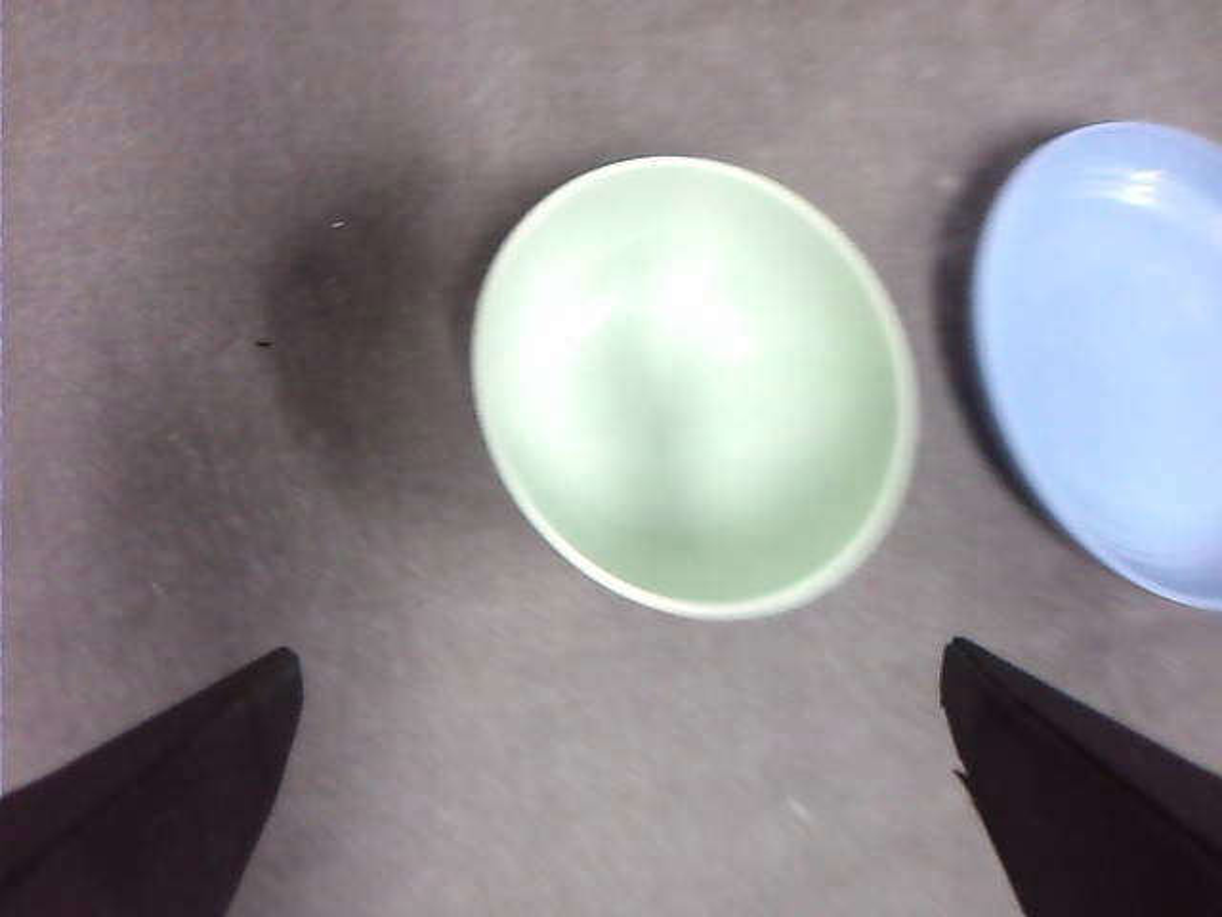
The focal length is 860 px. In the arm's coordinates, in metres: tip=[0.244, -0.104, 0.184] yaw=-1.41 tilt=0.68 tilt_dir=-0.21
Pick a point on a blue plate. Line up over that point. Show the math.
Blue plate: at (1125, 344)
Where the gripper would land: (486, 687)
Error right in the picture ≈ 0.258 m
Error up in the picture ≈ 0.136 m
Picture right, in the arm's axes = (cos(yaw), sin(yaw)) = (cos(-1.41), sin(-1.41)) = (0.160, -0.987)
Picture up, in the arm's axes = (-sin(yaw), cos(yaw)) = (0.987, 0.160)
Move = error right * picture right + error up * picture up = 0.258 * (0.160, -0.987) + 0.136 * (0.987, 0.160) = (0.176, -0.233) m
Goal = tip + move = (0.244, -0.104) + (0.176, -0.233) = (0.420, -0.337) m
Length of the move = sqrt(0.176^2 + (-0.233)^2) = 0.292 m
Lined up before the move (within 0.02 m)? 0.292 >= 0.02, so no
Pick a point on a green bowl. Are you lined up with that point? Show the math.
Green bowl: at (692, 384)
Where the gripper would land: (486, 687)
Error right in the picture ≈ 0.070 m
Error up in the picture ≈ 0.104 m
Picture right, in the arm's axes = (cos(yaw), sin(yaw)) = (cos(-1.41), sin(-1.41)) = (0.160, -0.987)
Picture up, in the arm's axes = (-sin(yaw), cos(yaw)) = (0.987, 0.160)
Move = error right * picture right + error up * picture up = 0.070 * (0.160, -0.987) + 0.104 * (0.987, 0.160) = (0.114, -0.052) m
Goal = tip + move = (0.244, -0.104) + (0.114, -0.052) = (0.358, -0.156) m
Length of the move = sqrt(0.114^2 + (-0.052)^2) = 0.125 m
Lined up (within 0.02 m)? 0.125 >= 0.02, so no
